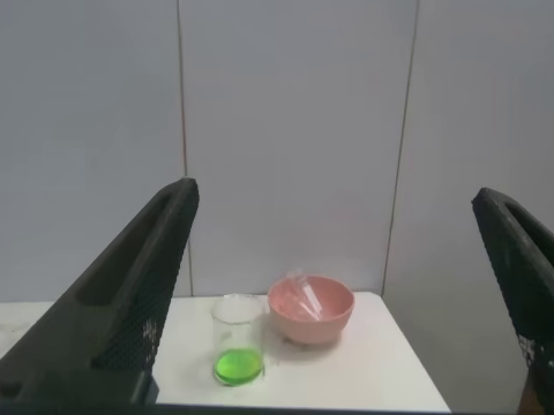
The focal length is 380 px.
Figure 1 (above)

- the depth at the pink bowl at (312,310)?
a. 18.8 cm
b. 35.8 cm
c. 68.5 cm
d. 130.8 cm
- c. 68.5 cm
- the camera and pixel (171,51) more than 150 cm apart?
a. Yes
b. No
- b. No
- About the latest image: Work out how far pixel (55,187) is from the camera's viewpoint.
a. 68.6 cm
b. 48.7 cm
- a. 68.6 cm
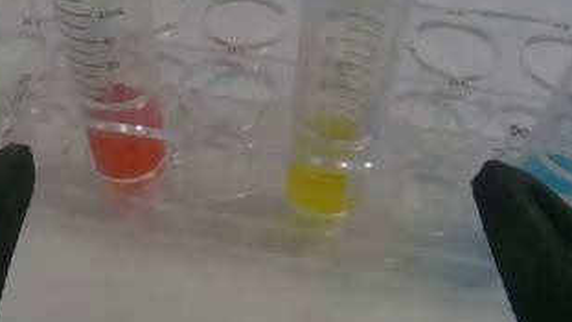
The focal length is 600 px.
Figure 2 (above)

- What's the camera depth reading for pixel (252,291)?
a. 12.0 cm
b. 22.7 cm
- b. 22.7 cm
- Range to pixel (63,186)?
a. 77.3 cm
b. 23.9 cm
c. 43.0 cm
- b. 23.9 cm
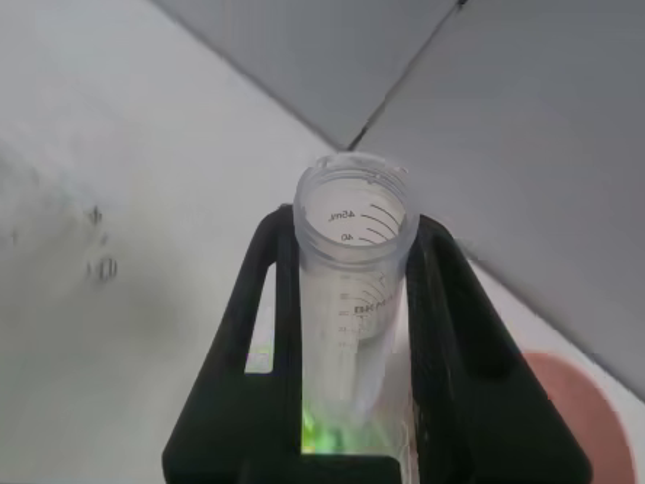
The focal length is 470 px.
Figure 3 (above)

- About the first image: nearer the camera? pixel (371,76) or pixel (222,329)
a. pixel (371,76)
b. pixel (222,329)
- b. pixel (222,329)
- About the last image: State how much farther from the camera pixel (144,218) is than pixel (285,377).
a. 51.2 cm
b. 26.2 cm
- b. 26.2 cm
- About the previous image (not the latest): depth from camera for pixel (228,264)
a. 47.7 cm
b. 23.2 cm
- b. 23.2 cm
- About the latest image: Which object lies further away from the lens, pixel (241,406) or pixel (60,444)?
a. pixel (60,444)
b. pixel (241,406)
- a. pixel (60,444)
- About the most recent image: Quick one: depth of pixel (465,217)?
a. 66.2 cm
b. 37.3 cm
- b. 37.3 cm
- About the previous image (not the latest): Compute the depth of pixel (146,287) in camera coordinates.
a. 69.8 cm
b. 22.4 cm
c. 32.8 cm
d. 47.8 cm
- b. 22.4 cm
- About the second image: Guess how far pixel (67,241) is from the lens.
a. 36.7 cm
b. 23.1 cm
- b. 23.1 cm
